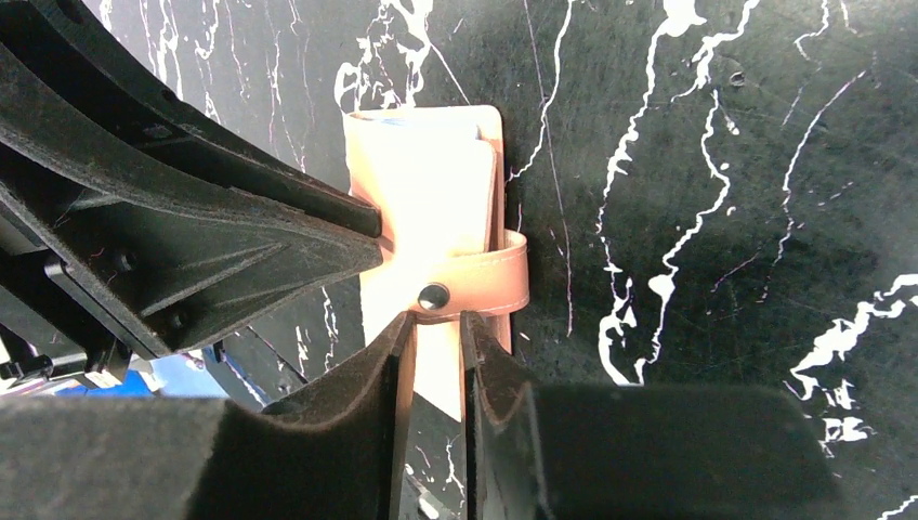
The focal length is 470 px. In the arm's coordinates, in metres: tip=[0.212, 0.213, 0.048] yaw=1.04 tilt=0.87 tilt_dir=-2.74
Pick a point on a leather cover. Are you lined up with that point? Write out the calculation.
Leather cover: at (425, 152)
Spot straight below the gripper: (440, 317)
Offset right in the image ≈ -0.021 m
Offset up in the image ≈ 0.048 m
Image right, in the arm's axes = (cos(yaw), sin(yaw)) = (cos(1.04), sin(1.04)) = (0.506, 0.862)
Image up, in the arm's axes = (-sin(yaw), cos(yaw)) = (-0.862, 0.506)
Move = offset right × image right + offset up × image up = -0.021 × (0.506, 0.862) + 0.048 × (-0.862, 0.506) = (-0.052, 0.006) m
Target = tip + move = (0.212, 0.213) + (-0.052, 0.006) = (0.160, 0.219) m
Length of the move = √((-0.052)² + 0.006²) = 0.052 m
Lined up (within 0.02 m)? 0.052 ≥ 0.02, so no
